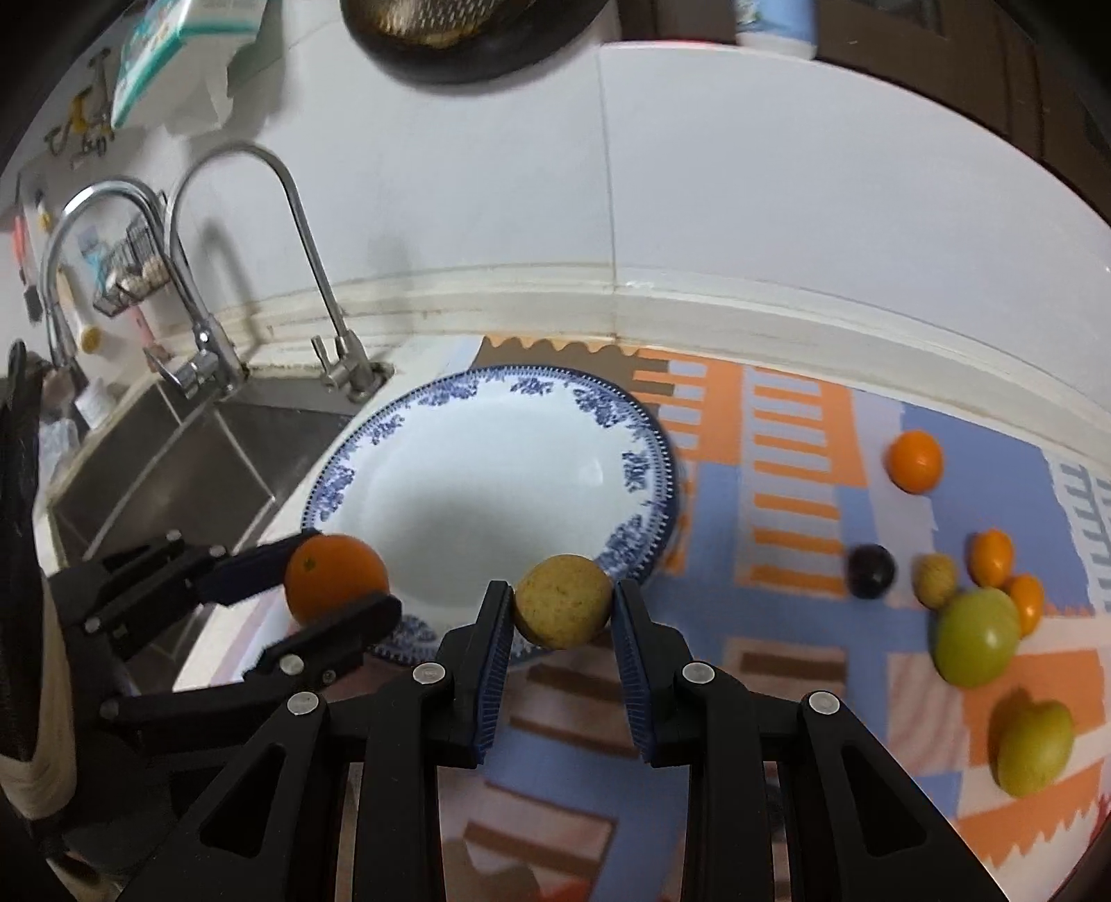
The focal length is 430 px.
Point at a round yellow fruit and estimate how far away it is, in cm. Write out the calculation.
Pixel: (563, 609)
Edge pixels: (513, 602), (612, 602)
Size in the image = 612 - 513 = 99 px
Physical size ≈ 2.6 cm
Distance = focal length × physical size / size in the image = 430 × 2.6 / 99 = 11.3 cm
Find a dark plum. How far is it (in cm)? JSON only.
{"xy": [871, 571], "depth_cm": 15.8}
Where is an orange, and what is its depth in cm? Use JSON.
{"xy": [337, 578], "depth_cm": 13.2}
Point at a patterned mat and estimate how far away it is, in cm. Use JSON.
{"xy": [798, 486], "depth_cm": 22.0}
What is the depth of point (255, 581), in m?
0.131
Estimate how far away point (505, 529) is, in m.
0.218
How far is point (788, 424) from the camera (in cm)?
25.4
